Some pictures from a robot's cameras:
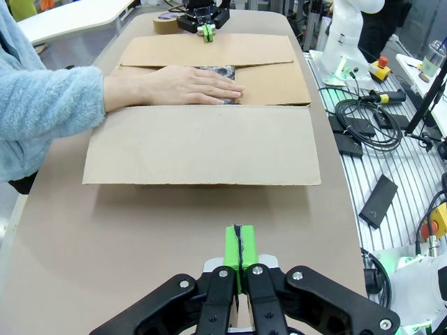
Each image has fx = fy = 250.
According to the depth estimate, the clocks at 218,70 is 17 inches from the camera.
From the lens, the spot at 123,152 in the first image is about 13 inches away.
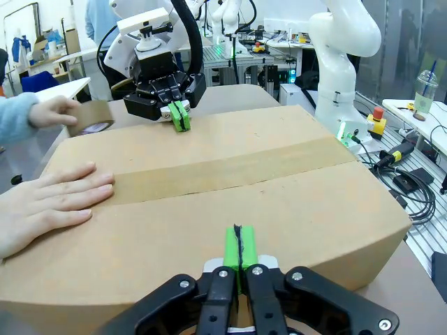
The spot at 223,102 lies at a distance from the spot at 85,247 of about 22 inches.
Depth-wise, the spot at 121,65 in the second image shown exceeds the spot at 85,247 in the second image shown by 8 inches.
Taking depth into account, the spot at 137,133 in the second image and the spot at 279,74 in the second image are 89 inches apart.
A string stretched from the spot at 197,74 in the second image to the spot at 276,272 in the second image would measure 13 inches.
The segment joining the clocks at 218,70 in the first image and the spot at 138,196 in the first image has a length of 10 inches.
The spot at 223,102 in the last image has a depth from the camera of 26 inches.
